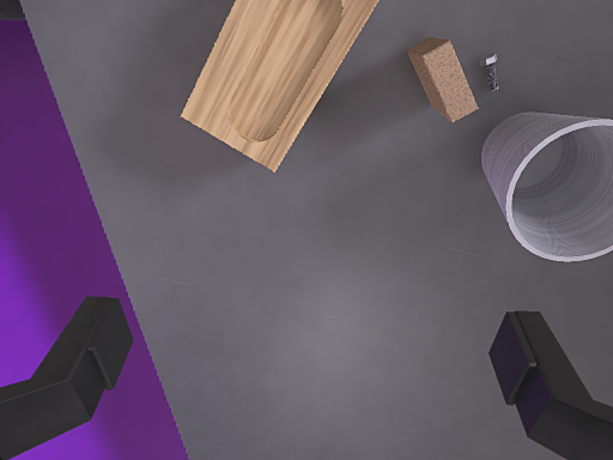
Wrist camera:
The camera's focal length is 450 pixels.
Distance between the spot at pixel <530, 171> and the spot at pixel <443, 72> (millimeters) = 121
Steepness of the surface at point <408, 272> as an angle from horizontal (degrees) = 0
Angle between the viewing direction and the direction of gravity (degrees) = 25
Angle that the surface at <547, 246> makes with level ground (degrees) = 81
